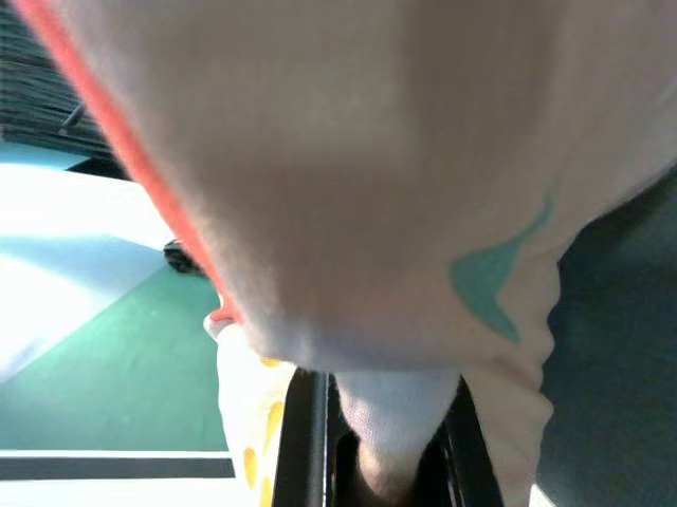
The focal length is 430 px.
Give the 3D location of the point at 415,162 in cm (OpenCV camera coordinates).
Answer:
(1.3, -1.6, 7.3)

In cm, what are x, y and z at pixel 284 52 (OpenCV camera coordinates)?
(-1.0, -3.6, 7.8)

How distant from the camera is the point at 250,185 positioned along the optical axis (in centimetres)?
7.6

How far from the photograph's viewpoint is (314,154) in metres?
0.074

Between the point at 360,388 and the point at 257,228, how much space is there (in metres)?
0.032

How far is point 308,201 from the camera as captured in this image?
2.89 inches

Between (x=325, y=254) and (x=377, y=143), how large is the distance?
0.021m

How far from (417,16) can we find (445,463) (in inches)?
2.80

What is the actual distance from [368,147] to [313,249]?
2.0cm

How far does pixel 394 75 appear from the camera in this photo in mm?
74

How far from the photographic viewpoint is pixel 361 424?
0.061m

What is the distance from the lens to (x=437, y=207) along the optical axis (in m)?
0.073

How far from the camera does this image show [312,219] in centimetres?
7.3

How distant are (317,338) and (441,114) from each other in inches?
1.70

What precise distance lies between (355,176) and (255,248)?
2.1 centimetres

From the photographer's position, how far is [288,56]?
78 mm

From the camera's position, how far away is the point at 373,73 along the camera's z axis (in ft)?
0.244

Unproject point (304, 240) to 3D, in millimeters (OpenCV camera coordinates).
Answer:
(-6, -2, 72)
